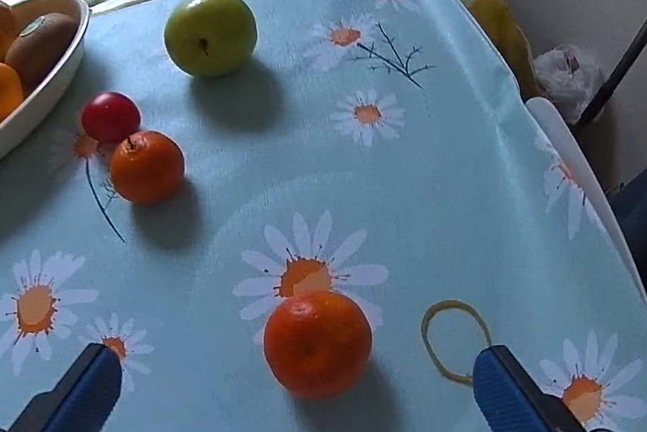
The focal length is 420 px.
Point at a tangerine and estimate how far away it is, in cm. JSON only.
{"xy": [318, 343], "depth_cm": 13.7}
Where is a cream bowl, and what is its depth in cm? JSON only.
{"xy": [3, 143], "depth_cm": 20.5}
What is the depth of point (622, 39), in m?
0.485
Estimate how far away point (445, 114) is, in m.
0.221
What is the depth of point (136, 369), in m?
0.165
